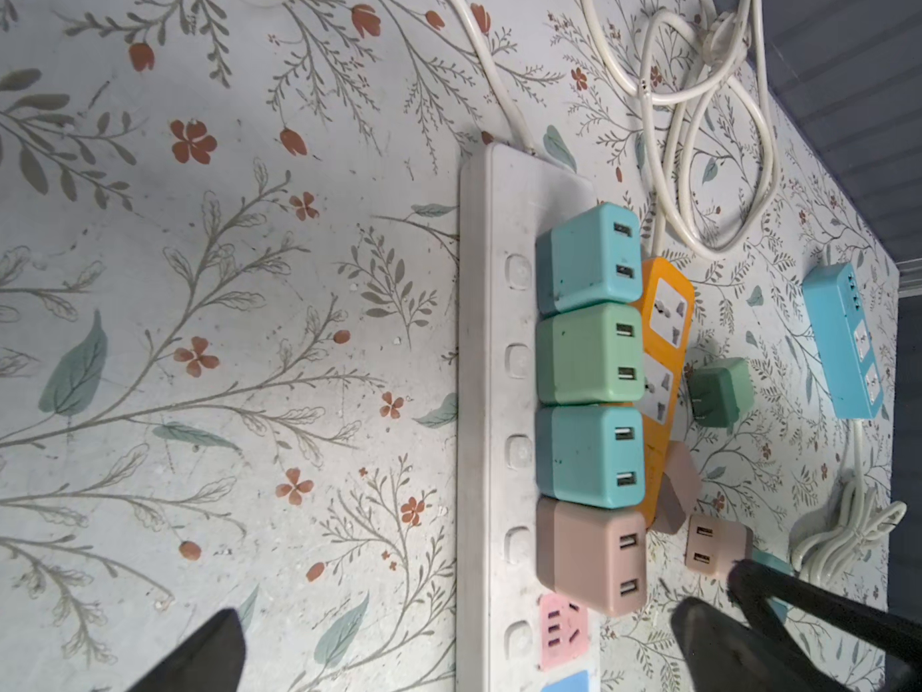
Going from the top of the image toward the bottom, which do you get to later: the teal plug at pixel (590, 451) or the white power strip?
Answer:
the teal plug
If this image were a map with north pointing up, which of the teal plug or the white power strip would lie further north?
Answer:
the white power strip
